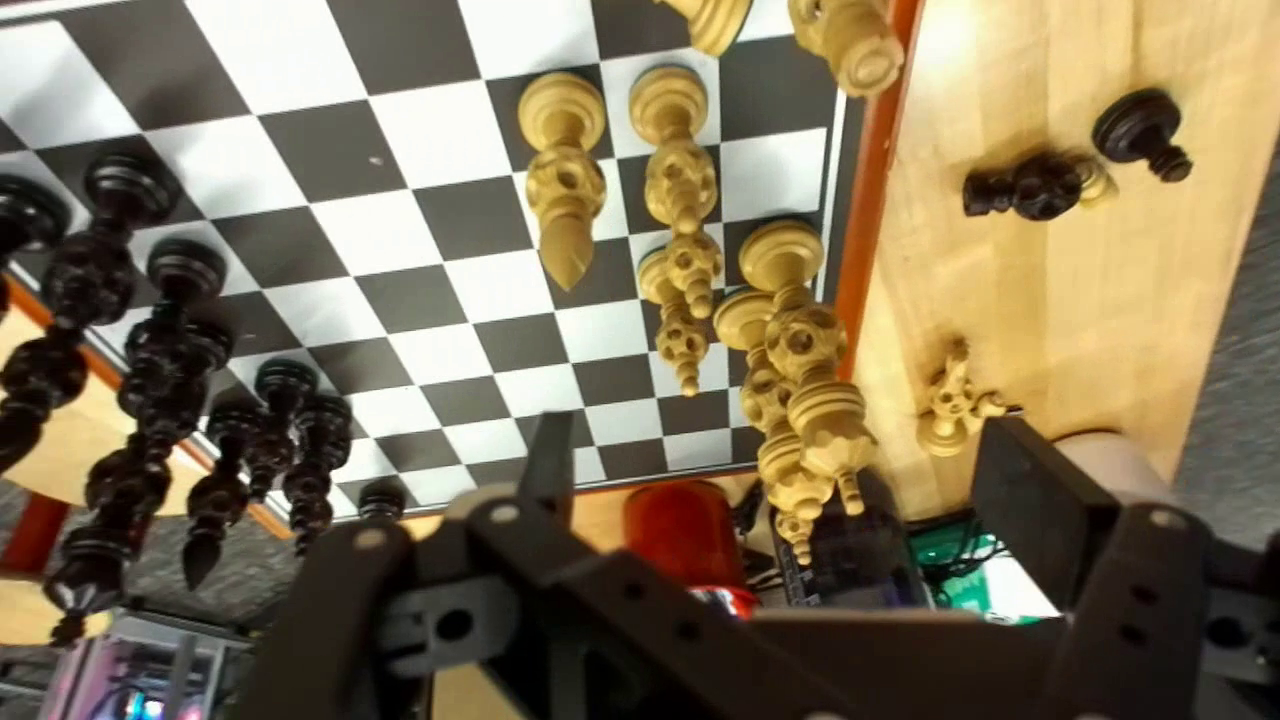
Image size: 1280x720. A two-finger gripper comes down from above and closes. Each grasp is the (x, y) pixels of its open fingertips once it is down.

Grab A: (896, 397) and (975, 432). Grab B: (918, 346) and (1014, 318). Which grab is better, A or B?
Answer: A

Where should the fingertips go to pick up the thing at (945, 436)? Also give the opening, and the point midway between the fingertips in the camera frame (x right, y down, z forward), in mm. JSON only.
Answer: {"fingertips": [[908, 398], [986, 377]], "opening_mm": 46, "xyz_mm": [185, 17, 443]}

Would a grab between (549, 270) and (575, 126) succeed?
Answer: Yes

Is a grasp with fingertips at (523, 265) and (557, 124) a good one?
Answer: Yes

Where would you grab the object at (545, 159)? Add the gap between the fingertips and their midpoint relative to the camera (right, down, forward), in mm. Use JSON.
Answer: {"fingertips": [[466, 214], [664, 193]], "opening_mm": 59, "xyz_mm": [-23, -47, 219]}

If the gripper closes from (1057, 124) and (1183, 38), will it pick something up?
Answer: No

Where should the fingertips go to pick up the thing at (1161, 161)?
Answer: [[1080, 166], [1201, 93]]

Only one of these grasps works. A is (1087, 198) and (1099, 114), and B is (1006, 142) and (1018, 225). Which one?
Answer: B

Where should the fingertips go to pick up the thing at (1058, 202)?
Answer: [[1011, 218], [1014, 151]]

